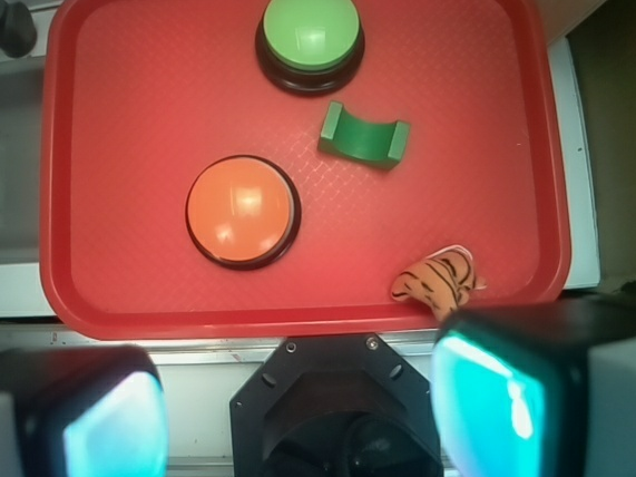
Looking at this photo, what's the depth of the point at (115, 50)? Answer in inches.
11.4 in

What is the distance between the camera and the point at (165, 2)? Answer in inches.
11.6 in

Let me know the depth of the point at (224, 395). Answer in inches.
11.2 in

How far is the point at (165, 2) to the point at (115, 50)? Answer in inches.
2.3 in

